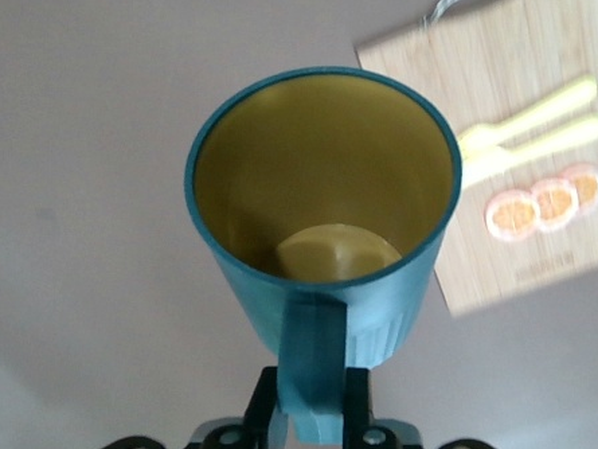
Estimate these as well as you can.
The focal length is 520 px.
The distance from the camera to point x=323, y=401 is 14 cm.
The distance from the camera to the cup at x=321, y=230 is 24 cm.
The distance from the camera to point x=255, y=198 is 20 cm.
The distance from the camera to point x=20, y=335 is 64 cm.
